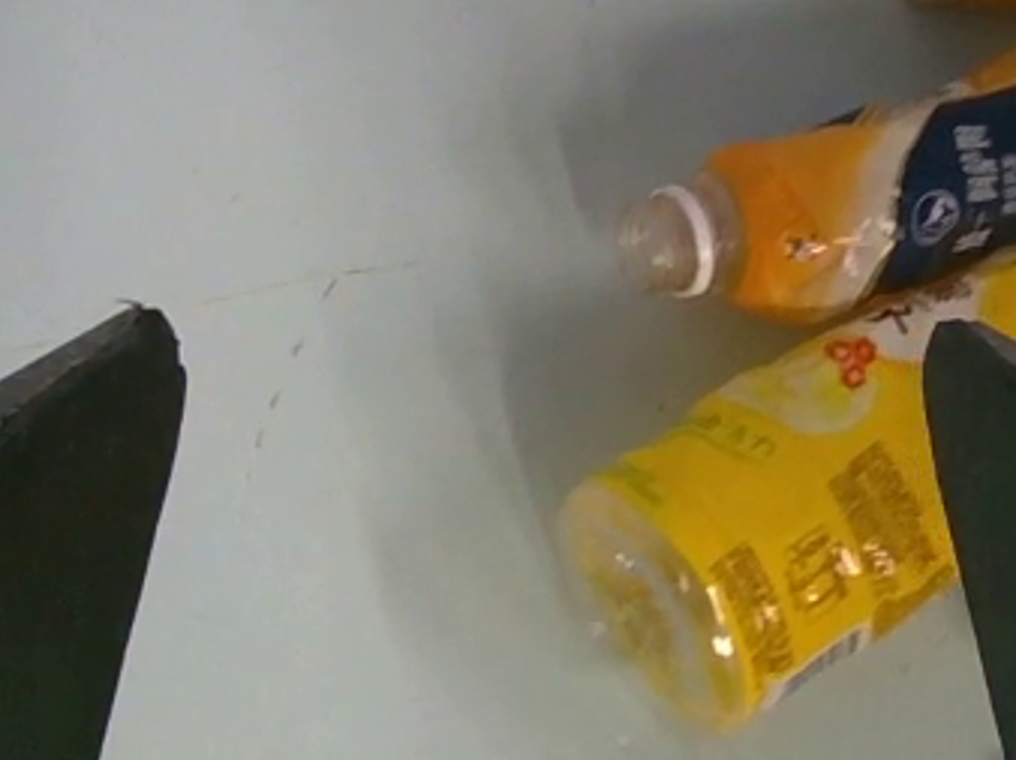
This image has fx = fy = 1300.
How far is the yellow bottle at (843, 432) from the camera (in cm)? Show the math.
True size ≈ 7.1 cm
Edge pixels: (790, 348), (943, 589)
Size in the image = √((943 - 790)² + (589 - 348)²) = 285 px
Depth = focal length × true size / size in the image = 1300 × 7.1 / 285 = 32.4 cm
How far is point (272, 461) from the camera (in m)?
0.34
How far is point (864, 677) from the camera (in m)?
0.36
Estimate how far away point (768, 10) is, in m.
0.43
